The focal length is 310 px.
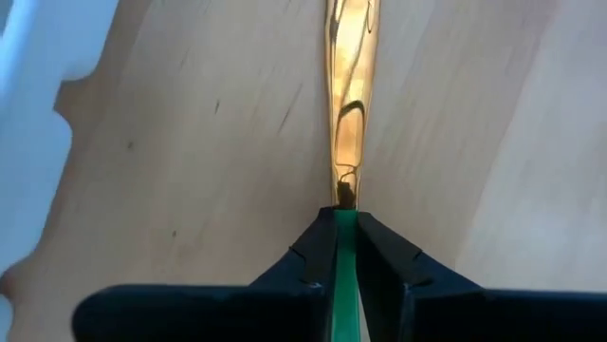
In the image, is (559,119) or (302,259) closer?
(302,259)

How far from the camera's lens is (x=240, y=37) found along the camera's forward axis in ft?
0.359

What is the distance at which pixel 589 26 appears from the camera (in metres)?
0.127

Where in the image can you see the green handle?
(341,238)

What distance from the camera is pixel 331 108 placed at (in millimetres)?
112

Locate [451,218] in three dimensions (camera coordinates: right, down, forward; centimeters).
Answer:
(5.8, 1.8, 12.1)

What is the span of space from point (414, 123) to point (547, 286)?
3.54 inches

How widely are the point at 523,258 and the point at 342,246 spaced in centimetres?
8.3

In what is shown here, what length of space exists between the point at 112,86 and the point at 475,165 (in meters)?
0.137

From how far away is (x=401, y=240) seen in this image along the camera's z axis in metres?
0.080

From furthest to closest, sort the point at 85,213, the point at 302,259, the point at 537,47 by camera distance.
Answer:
the point at 537,47 → the point at 85,213 → the point at 302,259

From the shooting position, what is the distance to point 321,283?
0.197ft

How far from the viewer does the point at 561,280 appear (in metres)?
0.129

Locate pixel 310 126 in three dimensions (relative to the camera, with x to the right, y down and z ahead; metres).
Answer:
(0.002, -0.018, 0.115)

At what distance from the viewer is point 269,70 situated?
112mm

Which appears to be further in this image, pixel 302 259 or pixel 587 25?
pixel 587 25

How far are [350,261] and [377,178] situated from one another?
0.035m

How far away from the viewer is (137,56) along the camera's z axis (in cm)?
10.2
